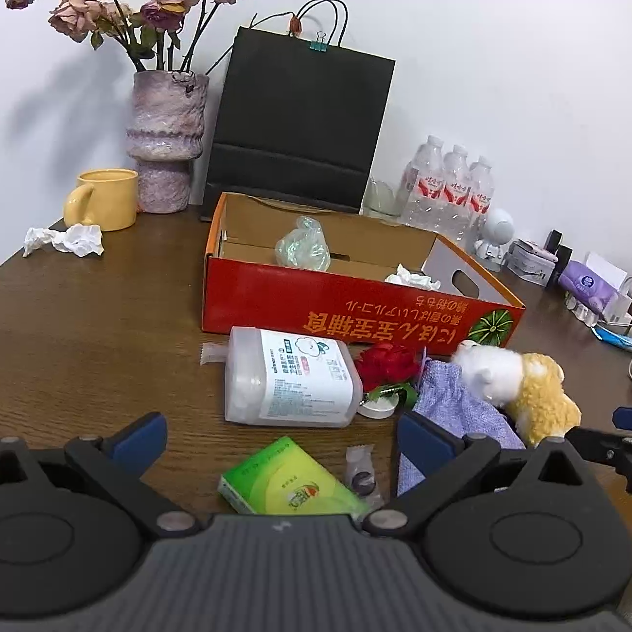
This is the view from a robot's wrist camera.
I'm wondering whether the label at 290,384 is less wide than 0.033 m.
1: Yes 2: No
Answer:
2
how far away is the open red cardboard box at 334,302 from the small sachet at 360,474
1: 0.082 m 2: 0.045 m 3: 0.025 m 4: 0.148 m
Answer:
4
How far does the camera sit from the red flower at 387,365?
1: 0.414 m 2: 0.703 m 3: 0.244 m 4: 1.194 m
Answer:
3
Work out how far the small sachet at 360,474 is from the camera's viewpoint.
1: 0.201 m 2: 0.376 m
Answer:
1
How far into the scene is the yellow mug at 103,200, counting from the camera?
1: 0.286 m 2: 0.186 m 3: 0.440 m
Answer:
3
